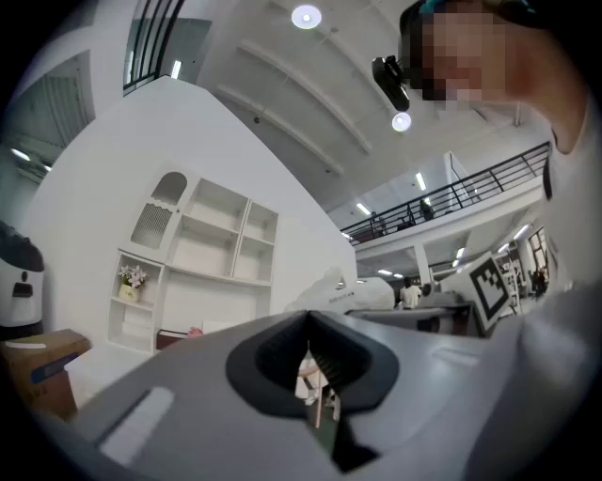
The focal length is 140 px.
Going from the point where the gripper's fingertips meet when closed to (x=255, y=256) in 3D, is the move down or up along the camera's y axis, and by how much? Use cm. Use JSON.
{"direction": "down", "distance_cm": 8.9}

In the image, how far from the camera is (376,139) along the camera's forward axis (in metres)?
3.750

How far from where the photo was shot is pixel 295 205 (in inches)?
71.01

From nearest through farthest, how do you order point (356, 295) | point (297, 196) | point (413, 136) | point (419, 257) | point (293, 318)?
point (293, 318), point (356, 295), point (297, 196), point (419, 257), point (413, 136)

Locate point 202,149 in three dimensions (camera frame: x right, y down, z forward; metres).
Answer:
(-1.012, -0.916, 1.114)

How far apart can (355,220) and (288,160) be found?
3.928 meters

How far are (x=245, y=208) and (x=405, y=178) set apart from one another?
6097 mm

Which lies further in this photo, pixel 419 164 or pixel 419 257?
pixel 419 164

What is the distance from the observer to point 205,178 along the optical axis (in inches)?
33.62

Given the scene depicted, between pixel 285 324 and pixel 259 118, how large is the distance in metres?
4.956

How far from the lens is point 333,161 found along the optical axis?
4.856m

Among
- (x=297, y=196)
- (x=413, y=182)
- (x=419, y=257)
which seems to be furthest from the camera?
(x=413, y=182)

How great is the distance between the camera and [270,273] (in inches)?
40.29

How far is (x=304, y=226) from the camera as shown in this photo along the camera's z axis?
5.858ft

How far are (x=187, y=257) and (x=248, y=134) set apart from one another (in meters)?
1.739

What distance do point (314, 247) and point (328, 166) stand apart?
436.5 centimetres

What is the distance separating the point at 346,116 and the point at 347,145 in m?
1.002

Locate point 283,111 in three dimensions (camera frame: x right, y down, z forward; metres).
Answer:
(-0.573, -3.832, 3.329)

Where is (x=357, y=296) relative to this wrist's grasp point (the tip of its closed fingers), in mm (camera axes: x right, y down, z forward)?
(46, 2, 20)

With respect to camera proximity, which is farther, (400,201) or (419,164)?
(400,201)

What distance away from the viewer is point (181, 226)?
77.5 cm

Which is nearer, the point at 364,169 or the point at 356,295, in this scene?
the point at 356,295

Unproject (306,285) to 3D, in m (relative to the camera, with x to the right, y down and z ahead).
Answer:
(0.036, 0.498, 1.521)

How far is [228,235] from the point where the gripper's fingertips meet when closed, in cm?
103.3

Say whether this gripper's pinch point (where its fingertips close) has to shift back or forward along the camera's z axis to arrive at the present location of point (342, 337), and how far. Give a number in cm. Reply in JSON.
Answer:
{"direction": "back", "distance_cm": 4.2}

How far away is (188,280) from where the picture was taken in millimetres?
823

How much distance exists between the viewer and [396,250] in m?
3.362
